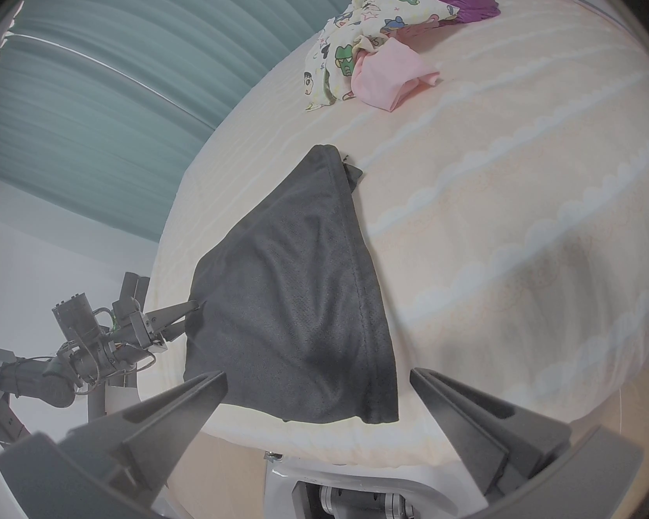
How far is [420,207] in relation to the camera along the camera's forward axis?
0.15 metres

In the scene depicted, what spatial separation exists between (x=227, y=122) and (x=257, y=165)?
2.683 feet

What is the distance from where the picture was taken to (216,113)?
120.9 cm

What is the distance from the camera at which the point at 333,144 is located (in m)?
0.24

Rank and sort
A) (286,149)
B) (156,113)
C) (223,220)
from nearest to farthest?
1. (286,149)
2. (223,220)
3. (156,113)

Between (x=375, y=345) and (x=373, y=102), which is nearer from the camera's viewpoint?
(x=375, y=345)

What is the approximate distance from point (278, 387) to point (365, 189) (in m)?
0.19

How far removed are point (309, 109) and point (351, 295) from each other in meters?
0.34

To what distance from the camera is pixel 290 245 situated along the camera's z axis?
18.9 centimetres

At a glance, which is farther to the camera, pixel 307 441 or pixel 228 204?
pixel 228 204

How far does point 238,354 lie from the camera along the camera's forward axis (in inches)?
7.29

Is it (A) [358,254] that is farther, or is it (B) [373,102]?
(B) [373,102]

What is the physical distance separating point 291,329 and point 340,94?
32.1cm

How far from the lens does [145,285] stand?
1.74 m

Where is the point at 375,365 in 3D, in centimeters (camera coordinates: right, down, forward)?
(3.2, 6.5, 11.4)

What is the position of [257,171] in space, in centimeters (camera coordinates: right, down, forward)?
(-12.2, -16.5, 34.9)

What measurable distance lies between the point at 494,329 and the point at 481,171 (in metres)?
0.11

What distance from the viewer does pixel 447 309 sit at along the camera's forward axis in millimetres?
112

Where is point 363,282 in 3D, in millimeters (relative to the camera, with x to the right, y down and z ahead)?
(27, 16, 139)

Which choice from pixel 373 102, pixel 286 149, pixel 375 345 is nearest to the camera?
pixel 375 345

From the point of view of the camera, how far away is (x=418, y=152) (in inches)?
6.47

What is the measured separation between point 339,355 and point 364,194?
14.1cm

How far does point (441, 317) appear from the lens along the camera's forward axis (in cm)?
11.3
